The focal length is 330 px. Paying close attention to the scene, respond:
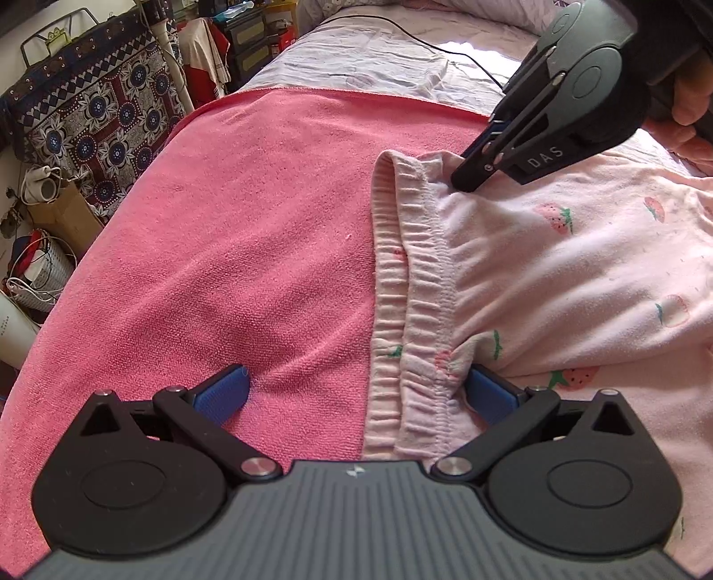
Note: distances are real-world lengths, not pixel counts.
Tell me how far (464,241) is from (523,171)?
53 mm

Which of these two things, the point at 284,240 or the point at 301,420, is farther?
the point at 284,240

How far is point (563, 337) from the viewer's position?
14.6 centimetres

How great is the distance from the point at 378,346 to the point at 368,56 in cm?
41.8

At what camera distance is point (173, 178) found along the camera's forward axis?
0.713 ft

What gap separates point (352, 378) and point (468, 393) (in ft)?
0.165

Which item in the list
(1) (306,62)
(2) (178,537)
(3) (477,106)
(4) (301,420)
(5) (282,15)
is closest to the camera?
(2) (178,537)

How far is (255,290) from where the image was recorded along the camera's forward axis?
0.160 metres

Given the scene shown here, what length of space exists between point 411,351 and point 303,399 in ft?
0.168

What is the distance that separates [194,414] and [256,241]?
11.7 cm

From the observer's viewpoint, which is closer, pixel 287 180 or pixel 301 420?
pixel 301 420

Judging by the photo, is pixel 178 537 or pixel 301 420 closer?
pixel 178 537

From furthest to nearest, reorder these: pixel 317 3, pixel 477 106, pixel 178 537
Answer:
pixel 317 3
pixel 477 106
pixel 178 537

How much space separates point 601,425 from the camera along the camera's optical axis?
7.4cm

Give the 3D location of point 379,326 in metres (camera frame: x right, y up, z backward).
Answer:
(0.009, -0.016, -0.152)

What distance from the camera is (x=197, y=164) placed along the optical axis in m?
0.225

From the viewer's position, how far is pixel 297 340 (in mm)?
148

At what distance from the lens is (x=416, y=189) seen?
0.650 feet

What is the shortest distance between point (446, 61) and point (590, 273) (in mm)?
373

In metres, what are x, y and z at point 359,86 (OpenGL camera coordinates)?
(0.000, 0.221, -0.317)

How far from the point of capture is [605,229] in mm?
191

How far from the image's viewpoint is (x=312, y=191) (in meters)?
0.205

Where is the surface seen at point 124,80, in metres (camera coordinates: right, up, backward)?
(-0.829, 0.738, -0.786)
